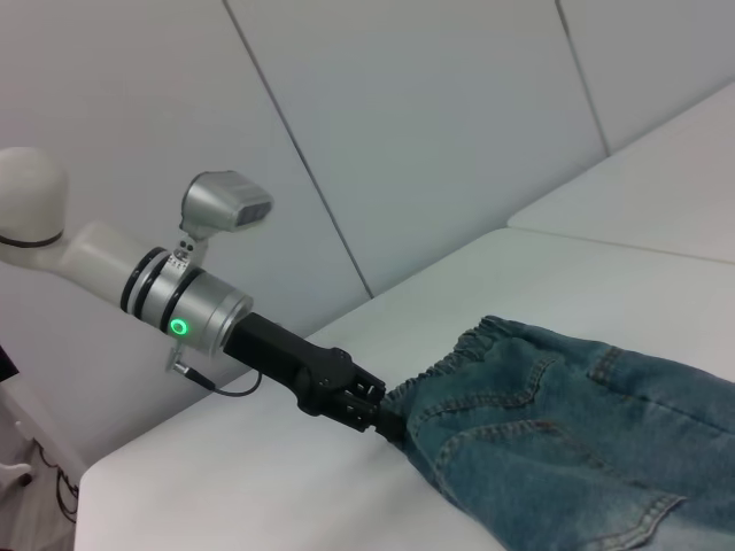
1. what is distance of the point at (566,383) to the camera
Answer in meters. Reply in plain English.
About 0.495 m.
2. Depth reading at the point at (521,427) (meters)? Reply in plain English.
The point at (521,427) sits about 0.474 m away.
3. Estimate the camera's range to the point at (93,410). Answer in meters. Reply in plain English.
The point at (93,410) sits about 0.813 m away.
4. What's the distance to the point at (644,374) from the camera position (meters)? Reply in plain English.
It's about 0.464 m away.
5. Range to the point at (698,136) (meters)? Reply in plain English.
The camera is 0.852 m from the point at (698,136).
